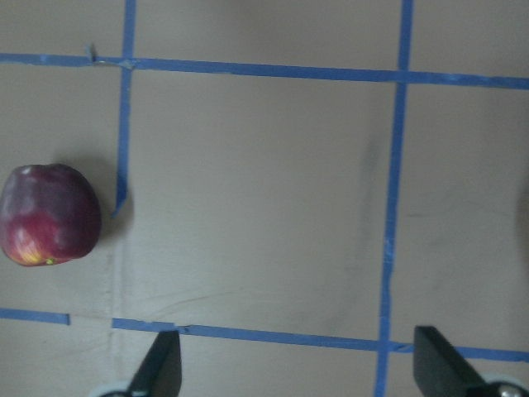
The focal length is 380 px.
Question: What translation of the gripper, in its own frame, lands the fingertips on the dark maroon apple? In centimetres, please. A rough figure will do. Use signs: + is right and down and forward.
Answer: [-18, -3, 14]

